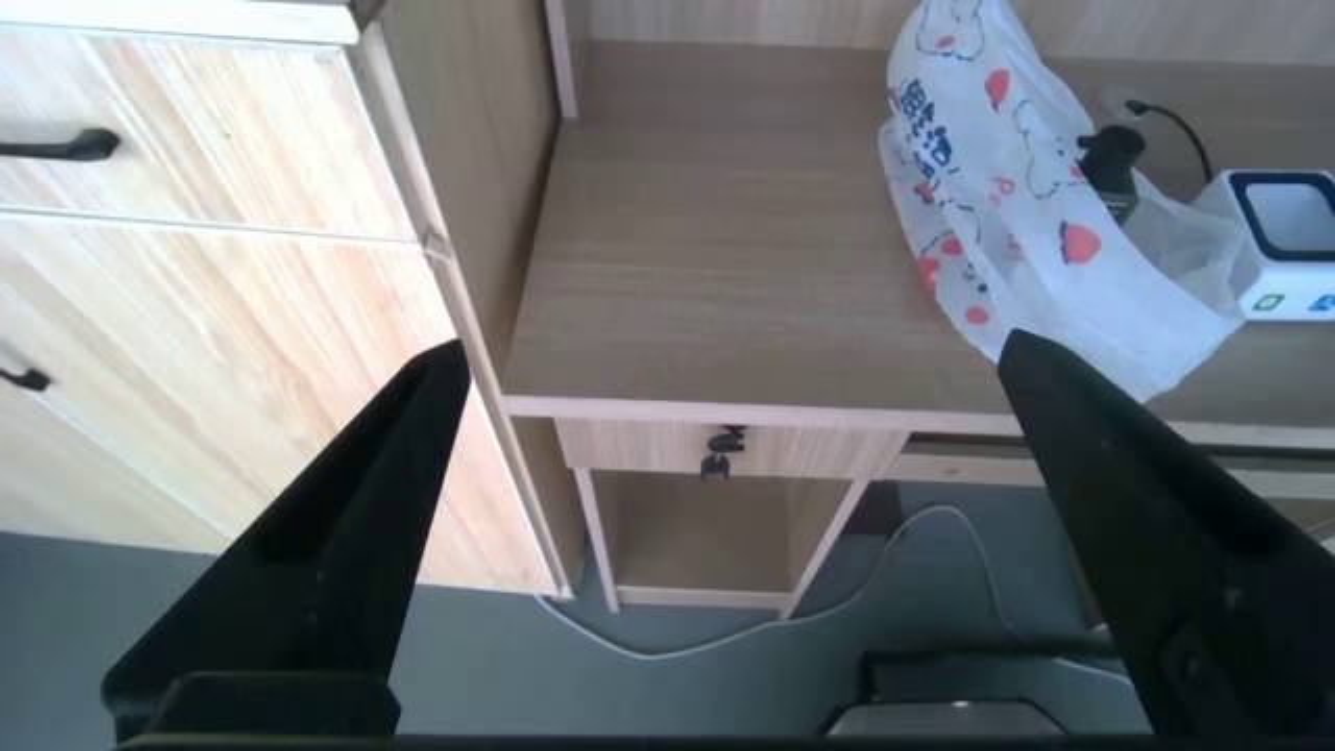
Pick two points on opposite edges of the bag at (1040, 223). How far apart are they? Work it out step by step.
Physical size: about 32.8 cm
Edge pixels: (889, 77), (1190, 368)
Size in pixels = sqrt((1190 - 889)^2 + (368 - 77)^2) = 419 px
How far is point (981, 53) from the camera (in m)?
0.513
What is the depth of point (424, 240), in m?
0.443
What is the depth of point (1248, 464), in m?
0.587
